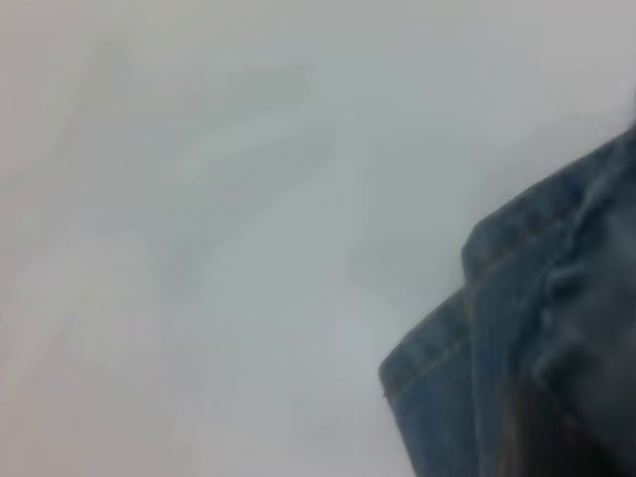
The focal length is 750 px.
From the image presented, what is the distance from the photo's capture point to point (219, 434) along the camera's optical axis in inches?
12.61

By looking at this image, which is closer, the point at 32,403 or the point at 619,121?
the point at 619,121

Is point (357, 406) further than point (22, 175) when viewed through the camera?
No

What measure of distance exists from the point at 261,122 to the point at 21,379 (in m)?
0.190

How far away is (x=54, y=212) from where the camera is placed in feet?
1.438

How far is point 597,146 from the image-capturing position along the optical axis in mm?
272

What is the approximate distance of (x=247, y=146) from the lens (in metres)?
0.374

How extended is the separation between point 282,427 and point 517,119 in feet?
0.507

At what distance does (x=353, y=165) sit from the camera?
1.096ft

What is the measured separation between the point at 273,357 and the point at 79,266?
0.150m

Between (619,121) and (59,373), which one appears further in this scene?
(59,373)

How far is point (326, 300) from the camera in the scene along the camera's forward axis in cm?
31.5

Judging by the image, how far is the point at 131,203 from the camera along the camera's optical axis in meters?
0.408

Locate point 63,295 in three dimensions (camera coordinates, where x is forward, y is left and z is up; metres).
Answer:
(0.411, 0.139, -0.031)

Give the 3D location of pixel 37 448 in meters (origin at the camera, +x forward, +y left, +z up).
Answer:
(0.379, 0.141, -0.105)

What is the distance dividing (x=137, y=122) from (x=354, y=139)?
0.149 metres

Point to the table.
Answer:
[172, 232]

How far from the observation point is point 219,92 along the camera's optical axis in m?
0.400
